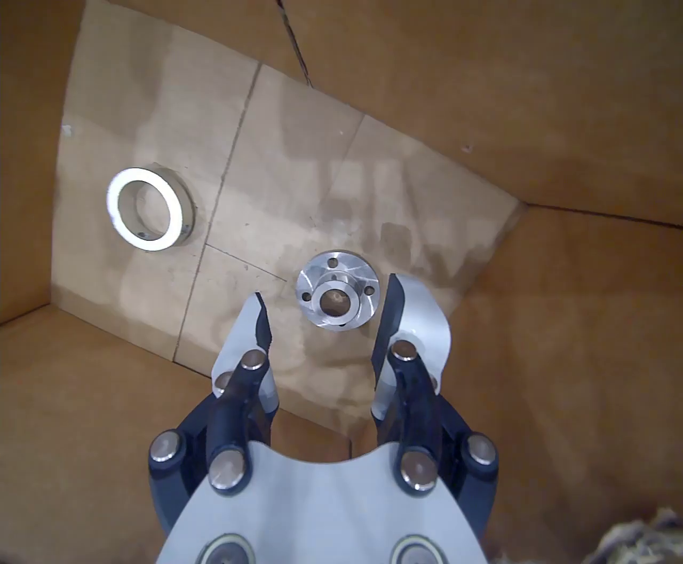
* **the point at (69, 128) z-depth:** 15.3 centimetres
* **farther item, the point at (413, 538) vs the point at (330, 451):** the point at (330, 451)
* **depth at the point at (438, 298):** 18.7 centimetres
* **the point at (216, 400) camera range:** 7.3 centimetres
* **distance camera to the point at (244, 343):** 9.3 centimetres
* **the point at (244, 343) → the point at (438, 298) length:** 14.2 centimetres
